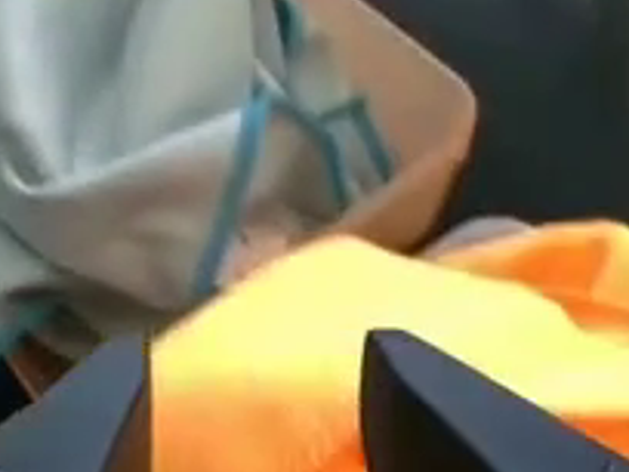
(1) In this image, is pixel (121, 4) over 20 centimeters away from the camera? (yes/no)
Solution: Yes
(2) Who's farther from the camera here, pixel (146, 171) or pixel (420, 115)? Tell me briefly.
Solution: Looks like pixel (420, 115).
(3) Tell me how far into the scene pixel (393, 177) sits, measured from the camera. Tell me briefly.
Solution: 38.3 centimeters or so.
